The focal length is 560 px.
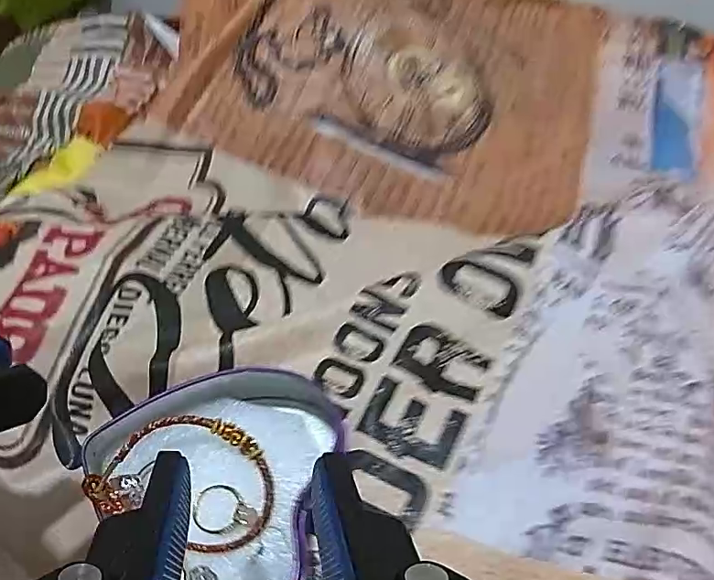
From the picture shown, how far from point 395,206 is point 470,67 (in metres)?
0.167

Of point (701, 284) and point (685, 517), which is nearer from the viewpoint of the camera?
point (685, 517)

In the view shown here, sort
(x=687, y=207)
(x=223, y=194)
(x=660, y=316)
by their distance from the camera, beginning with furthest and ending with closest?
1. (x=223, y=194)
2. (x=687, y=207)
3. (x=660, y=316)

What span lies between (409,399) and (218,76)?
1.075ft

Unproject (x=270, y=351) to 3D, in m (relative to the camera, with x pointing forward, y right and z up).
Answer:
(0.247, -0.038, -0.027)

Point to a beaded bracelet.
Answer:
[253, 446]

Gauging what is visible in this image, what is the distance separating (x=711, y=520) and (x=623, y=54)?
52.3cm

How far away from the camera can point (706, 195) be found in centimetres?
38.7

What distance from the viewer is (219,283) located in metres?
0.283

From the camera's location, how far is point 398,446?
22.6cm

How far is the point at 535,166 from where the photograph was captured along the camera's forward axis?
1.472ft

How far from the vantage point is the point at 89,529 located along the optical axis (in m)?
0.205

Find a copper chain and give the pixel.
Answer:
[106, 492]

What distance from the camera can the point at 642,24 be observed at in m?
0.565

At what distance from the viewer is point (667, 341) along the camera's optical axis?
255 mm

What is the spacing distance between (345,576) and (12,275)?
0.269m

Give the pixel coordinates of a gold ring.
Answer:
(221, 508)

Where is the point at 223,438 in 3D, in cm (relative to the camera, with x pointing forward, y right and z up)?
(20.8, -5.0, -5.7)

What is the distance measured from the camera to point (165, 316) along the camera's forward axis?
260mm

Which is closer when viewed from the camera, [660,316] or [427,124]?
[660,316]
